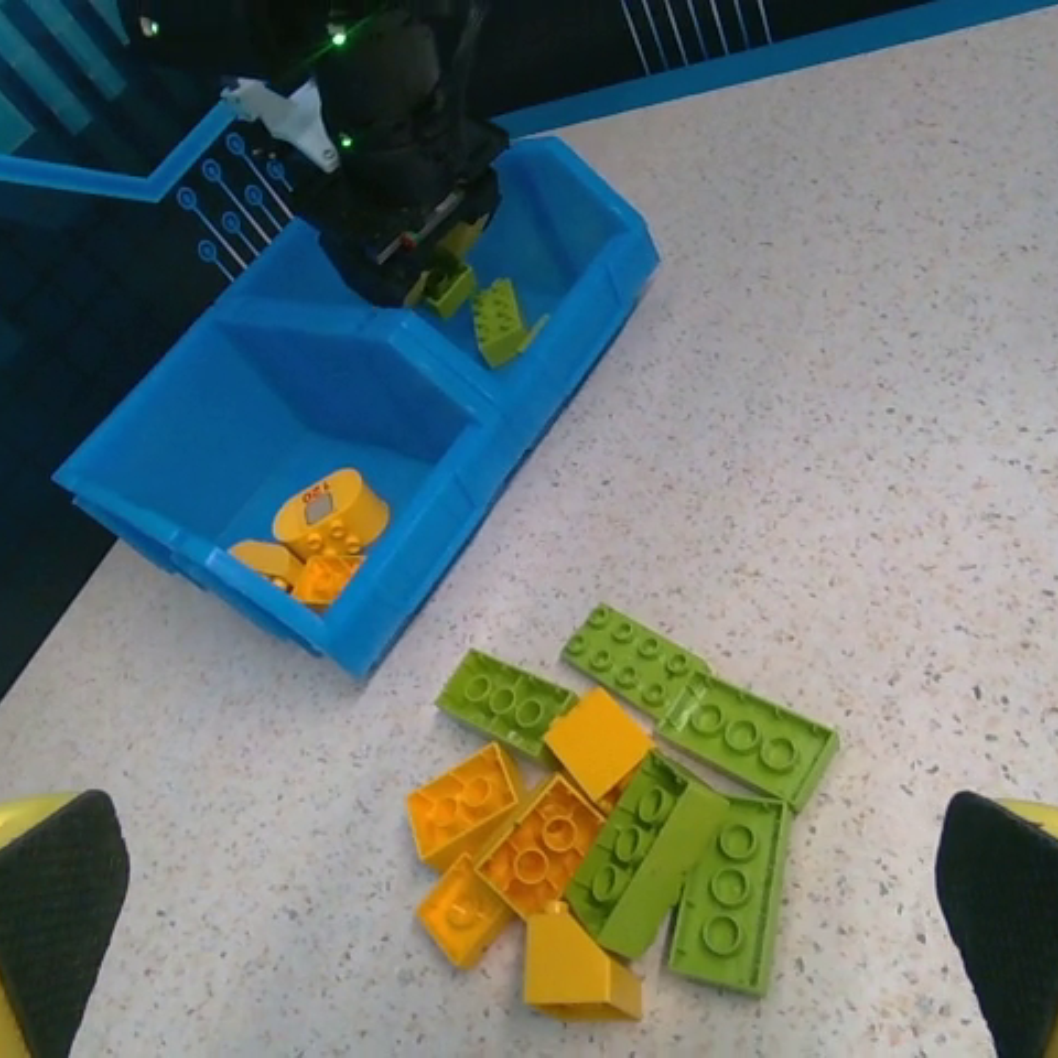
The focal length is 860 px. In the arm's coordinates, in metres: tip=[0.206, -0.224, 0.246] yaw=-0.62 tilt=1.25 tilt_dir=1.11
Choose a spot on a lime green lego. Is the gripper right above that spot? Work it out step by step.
Lime green lego: at (726, 920)
Where the gripper would land: below the picture
Gap right in the picture ≈ -0.034 m
Gap up in the picture ≈ 0.062 m
Picture right, in the arm's axes = (cos(yaw), sin(yaw)) = (cos(-0.62), sin(-0.62)) = (0.814, -0.581)
Picture up, in the arm's axes = (-sin(yaw), cos(yaw)) = (0.581, 0.814)
Move = gap right × picture right + gap up × picture up = -0.034 × (0.814, -0.581) + 0.062 × (0.581, 0.814) = (0.008, 0.070) m
Goal = tip + move = (0.206, -0.224) + (0.008, 0.070) = (0.214, -0.154) m
Distance to move = √(0.008² + 0.070²) = 0.070 m
Lined up (within 0.02 m)? 0.070 ≥ 0.02, so no
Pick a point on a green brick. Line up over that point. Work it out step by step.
Green brick: at (746, 737)
Where the gripper would land: below the picture
Gap right in the picture ≈ -0.017 m
Gap up in the picture ≈ 0.128 m
Picture right, in the arm's axes = (cos(yaw), sin(yaw)) = (cos(-0.62), sin(-0.62)) = (0.814, -0.581)
Picture up, in the arm's axes = (-sin(yaw), cos(yaw)) = (0.581, 0.814)
Move = gap right × picture right + gap up × picture up = -0.017 × (0.814, -0.581) + 0.128 × (0.581, 0.814) = (0.061, 0.114) m
Goal = tip + move = (0.206, -0.224) + (0.061, 0.114) = (0.267, -0.110) m
Distance to move = √(0.061² + 0.114²) = 0.129 m
Already lined up (within 0.02 m)? 0.129 ≥ 0.02, so no
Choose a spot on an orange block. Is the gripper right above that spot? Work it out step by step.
Orange block: at (530, 865)
Where the gripper would land: below the picture
Gap right in the picture ≈ -0.104 m
Gap up in the picture ≈ 0.089 m
Picture right, in the arm's axes = (cos(yaw), sin(yaw)) = (cos(-0.62), sin(-0.62)) = (0.814, -0.581)
Picture up, in the arm's axes = (-sin(yaw), cos(yaw)) = (0.581, 0.814)
Move = gap right × picture right + gap up × picture up = -0.104 × (0.814, -0.581) + 0.089 × (0.581, 0.814) = (-0.033, 0.133) m
Goal = tip + move = (0.206, -0.224) + (-0.033, 0.133) = (0.173, -0.091) m
Distance to move = √((-0.033)² + 0.133²) = 0.137 m
Lined up (within 0.02 m)? 0.137 ≥ 0.02, so no
